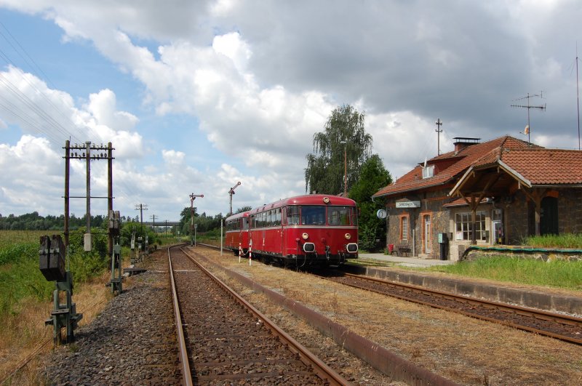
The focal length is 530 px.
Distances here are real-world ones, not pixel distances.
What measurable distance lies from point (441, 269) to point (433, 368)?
13326 mm

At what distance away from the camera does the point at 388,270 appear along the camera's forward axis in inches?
695

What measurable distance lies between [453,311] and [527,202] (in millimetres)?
10104

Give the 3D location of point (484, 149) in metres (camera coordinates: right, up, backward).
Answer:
(10.22, 2.31, -27.95)

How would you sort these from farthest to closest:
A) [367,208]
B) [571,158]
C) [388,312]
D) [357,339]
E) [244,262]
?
[367,208]
[244,262]
[571,158]
[388,312]
[357,339]

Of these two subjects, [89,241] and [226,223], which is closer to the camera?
[89,241]

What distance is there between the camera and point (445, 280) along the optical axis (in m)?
14.3

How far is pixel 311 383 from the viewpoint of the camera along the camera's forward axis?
5621 millimetres

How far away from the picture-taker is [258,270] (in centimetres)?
2052

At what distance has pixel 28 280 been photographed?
1505 cm

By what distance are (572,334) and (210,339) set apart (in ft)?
18.1

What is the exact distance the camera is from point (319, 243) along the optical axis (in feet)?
62.1

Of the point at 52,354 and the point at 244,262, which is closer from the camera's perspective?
the point at 52,354

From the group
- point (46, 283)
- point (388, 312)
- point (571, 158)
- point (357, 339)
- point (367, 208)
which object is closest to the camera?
point (357, 339)

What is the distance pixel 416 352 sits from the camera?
6.16 m

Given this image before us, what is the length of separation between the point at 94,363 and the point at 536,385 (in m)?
5.13

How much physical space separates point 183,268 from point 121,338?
652 inches

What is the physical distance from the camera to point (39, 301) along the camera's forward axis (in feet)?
44.6

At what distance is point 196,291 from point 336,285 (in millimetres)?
3911

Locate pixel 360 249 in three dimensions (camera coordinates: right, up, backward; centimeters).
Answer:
(481, -393, -3656)

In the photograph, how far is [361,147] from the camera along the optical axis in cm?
4903

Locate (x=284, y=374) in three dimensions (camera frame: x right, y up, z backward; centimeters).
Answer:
(-7, -206, -597)

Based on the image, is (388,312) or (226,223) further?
(226,223)
